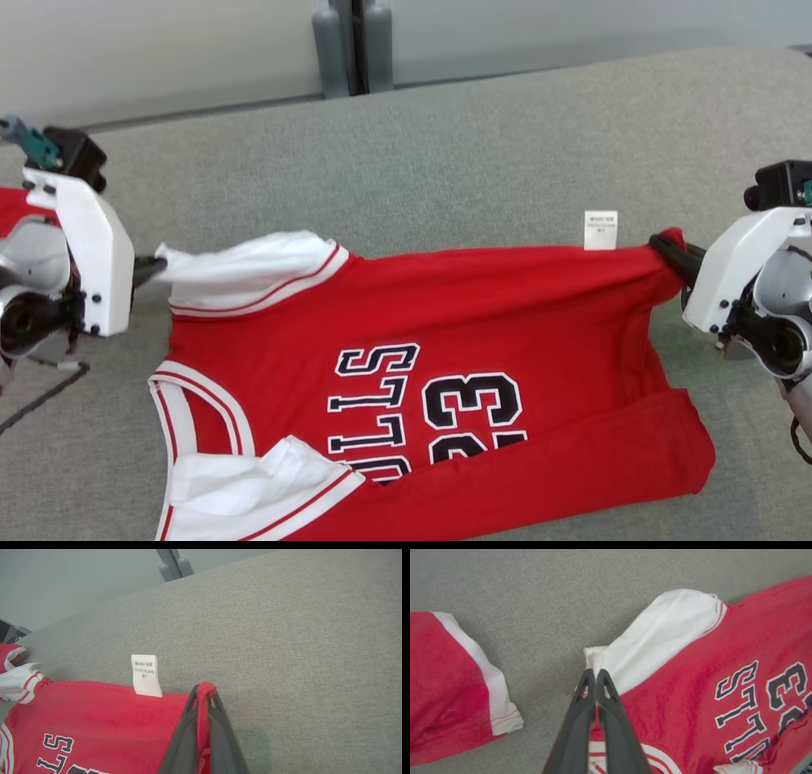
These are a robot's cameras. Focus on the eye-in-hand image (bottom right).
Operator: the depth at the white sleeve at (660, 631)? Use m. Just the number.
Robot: 0.146
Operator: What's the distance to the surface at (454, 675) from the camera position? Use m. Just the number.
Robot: 0.131
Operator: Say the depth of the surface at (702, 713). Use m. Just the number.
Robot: 0.200
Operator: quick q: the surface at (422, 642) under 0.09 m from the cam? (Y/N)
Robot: N
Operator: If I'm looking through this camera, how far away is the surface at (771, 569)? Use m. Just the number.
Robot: 0.249
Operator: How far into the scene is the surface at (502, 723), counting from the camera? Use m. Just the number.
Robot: 0.153
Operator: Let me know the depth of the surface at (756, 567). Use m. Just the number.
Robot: 0.243
